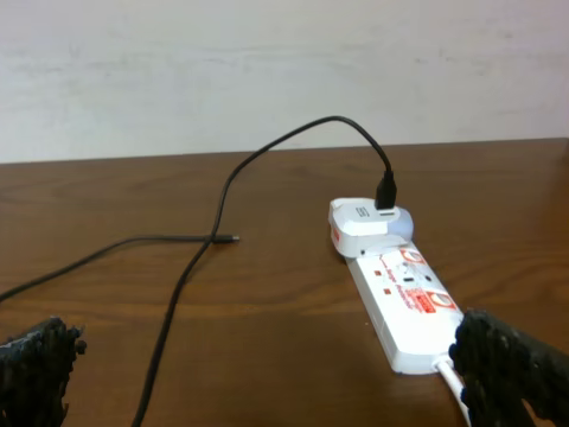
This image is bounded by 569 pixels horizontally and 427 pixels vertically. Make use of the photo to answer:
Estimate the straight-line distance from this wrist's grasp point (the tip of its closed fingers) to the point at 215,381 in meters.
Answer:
0.20

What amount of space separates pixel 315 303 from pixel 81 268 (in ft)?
0.77

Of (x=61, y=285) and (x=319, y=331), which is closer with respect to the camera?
(x=319, y=331)

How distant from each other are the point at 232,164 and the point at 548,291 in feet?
1.33

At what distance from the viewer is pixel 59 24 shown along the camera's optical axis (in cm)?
48.0

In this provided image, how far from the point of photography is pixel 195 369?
27.5 centimetres

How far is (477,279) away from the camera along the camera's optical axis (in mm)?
369

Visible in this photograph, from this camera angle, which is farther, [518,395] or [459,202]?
[459,202]

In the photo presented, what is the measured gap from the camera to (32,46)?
1.604 ft

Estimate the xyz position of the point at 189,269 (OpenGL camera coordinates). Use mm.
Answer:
(-93, -55, -367)

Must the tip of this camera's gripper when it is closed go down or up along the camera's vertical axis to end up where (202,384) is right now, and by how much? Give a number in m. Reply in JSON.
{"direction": "down", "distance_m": 0.086}

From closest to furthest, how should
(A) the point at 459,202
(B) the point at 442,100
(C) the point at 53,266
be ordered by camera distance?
1. (C) the point at 53,266
2. (A) the point at 459,202
3. (B) the point at 442,100

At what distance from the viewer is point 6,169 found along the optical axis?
0.56 m

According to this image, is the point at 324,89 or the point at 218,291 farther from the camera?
the point at 324,89

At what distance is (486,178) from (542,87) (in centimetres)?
21.1

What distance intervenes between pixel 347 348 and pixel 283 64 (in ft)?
1.34

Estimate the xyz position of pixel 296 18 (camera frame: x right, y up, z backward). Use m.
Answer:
(0.016, 0.265, -0.521)

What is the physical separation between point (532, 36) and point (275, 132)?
395 millimetres

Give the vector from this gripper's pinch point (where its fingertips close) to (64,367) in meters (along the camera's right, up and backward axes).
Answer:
(-0.045, -0.002, 0.007)

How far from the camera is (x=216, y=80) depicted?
54.6 centimetres

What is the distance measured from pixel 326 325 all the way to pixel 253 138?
0.36m

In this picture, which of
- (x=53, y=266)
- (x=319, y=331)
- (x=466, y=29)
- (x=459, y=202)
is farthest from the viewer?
(x=466, y=29)

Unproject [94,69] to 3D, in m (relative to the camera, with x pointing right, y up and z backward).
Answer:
(-0.266, 0.201, -0.515)

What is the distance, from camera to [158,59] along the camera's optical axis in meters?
0.52

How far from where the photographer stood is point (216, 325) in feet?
1.02

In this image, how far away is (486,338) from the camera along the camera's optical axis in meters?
0.09

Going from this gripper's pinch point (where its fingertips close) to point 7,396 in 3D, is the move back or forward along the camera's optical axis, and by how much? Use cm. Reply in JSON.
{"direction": "back", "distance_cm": 2.8}
